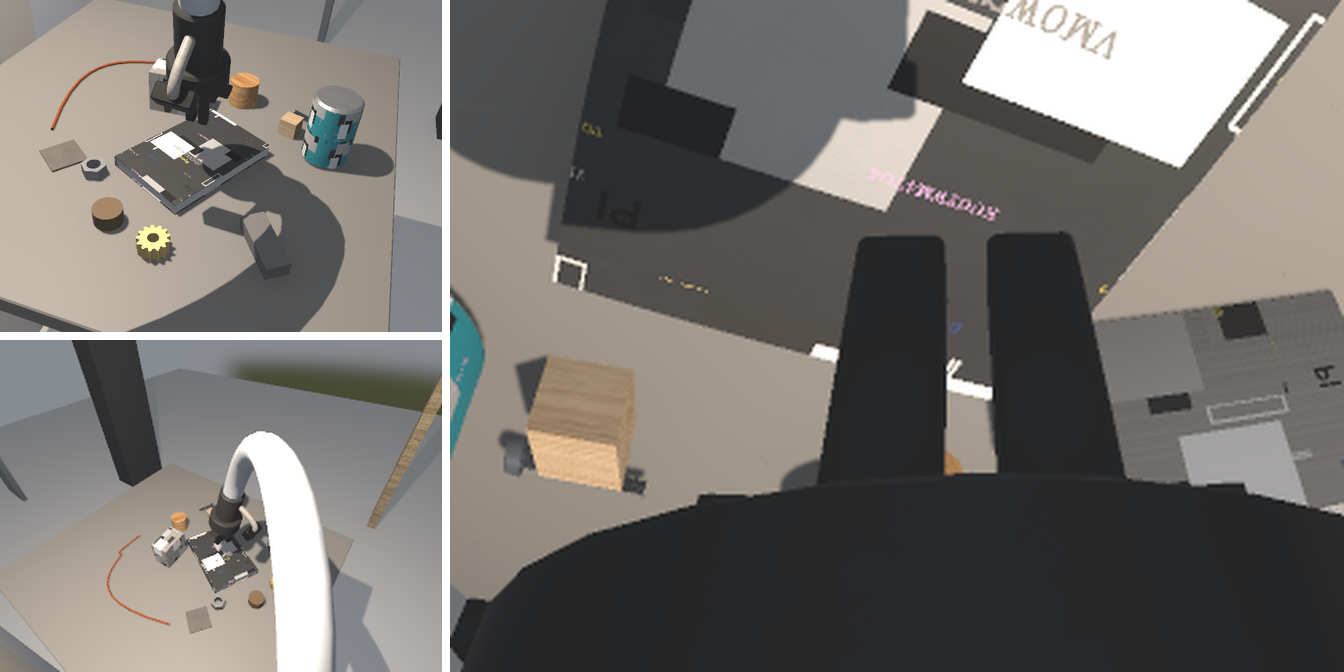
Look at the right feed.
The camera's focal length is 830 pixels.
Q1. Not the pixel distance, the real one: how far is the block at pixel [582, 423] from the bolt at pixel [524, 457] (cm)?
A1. Close to 6.7 cm.

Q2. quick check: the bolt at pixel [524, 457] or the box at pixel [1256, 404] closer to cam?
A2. The box.

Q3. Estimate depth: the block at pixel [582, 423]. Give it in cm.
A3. About 24.6 cm.

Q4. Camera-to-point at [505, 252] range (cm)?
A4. 22.2 cm, roughly.

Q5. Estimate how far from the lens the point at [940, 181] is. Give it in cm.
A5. Approximately 17.9 cm.

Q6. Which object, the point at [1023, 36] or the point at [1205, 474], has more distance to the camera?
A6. The point at [1205, 474] is more distant.

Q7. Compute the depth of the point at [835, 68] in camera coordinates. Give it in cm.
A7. Close to 15.7 cm.

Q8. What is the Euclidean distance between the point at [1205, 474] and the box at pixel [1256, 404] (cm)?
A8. Best guess: 2.7 cm.

